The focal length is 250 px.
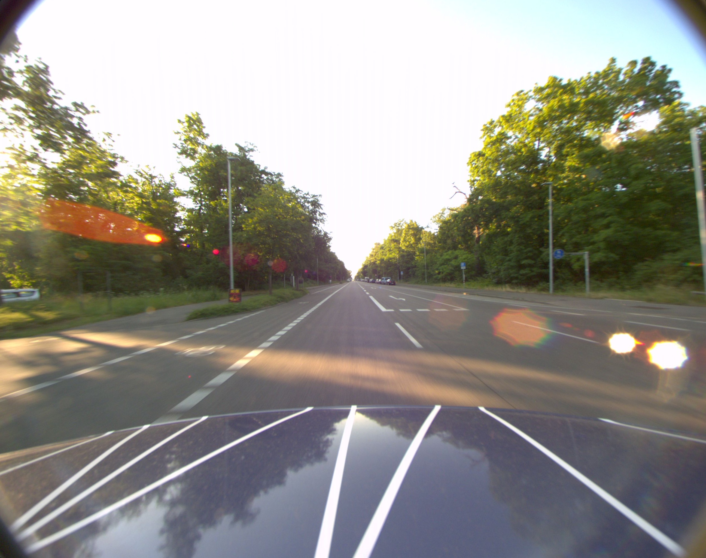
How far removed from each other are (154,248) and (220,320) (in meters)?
18.5

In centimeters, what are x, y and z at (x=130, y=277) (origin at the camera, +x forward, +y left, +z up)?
(2095, 1892, 36)

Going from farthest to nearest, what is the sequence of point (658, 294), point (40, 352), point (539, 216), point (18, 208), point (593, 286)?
point (539, 216)
point (593, 286)
point (18, 208)
point (658, 294)
point (40, 352)

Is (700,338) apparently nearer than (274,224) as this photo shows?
Yes

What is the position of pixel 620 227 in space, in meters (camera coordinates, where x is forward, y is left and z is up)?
(15.95, -17.09, 3.47)

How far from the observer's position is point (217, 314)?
12250 millimetres

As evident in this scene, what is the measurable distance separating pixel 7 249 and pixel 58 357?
14.3 m

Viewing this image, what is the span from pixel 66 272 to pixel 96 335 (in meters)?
20.5

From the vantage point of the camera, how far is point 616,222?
52.5ft

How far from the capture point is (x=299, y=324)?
9646 mm

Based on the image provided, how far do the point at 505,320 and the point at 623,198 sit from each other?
14.9m

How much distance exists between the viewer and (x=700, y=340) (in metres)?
6.25

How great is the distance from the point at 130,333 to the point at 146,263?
57.0 feet

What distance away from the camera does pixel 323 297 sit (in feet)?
78.1

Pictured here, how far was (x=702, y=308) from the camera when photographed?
10641 millimetres

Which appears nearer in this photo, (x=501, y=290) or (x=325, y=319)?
(x=325, y=319)

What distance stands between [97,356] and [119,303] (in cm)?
1027

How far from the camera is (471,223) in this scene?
26545mm

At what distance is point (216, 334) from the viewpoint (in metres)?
8.42

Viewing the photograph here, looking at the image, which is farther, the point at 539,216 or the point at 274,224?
the point at 539,216

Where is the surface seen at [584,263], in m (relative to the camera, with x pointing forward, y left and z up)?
(18.22, -16.88, 1.38)

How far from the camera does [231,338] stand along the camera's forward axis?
25.2ft

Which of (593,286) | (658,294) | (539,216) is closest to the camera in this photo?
(658,294)
